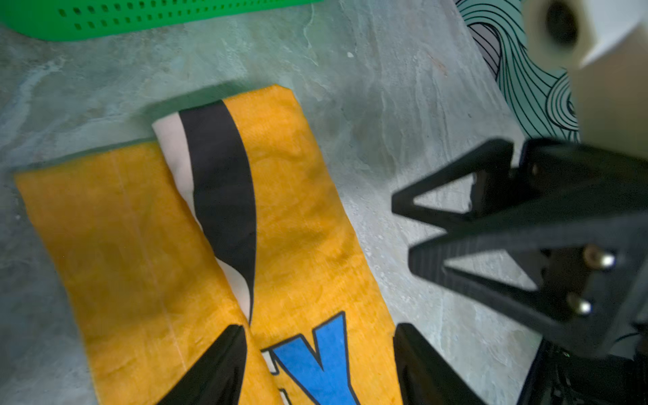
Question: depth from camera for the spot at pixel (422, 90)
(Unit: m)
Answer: 0.327 meters.

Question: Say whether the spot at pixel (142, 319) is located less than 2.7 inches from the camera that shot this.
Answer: Nope.

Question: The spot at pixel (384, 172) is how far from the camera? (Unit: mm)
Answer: 263 millimeters.

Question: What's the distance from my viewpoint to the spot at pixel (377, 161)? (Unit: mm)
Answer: 262 millimeters.

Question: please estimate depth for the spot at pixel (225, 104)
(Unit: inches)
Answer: 6.3 inches.

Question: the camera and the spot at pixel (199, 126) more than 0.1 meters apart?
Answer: Yep.

